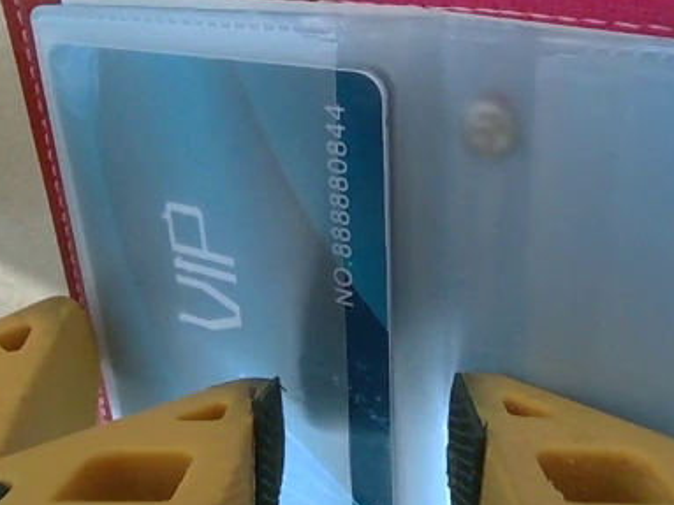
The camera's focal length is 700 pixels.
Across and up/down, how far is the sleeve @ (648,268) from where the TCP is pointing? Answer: 3 centimeters to the right, 3 centimeters up.
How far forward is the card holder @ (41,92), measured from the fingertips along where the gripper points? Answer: Around 3 centimeters.
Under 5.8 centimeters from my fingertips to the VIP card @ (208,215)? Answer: Yes.
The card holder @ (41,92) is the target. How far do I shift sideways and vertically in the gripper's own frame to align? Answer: 5 centimeters to the left, 3 centimeters up.
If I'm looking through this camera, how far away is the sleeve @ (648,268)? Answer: Around 7 centimeters.
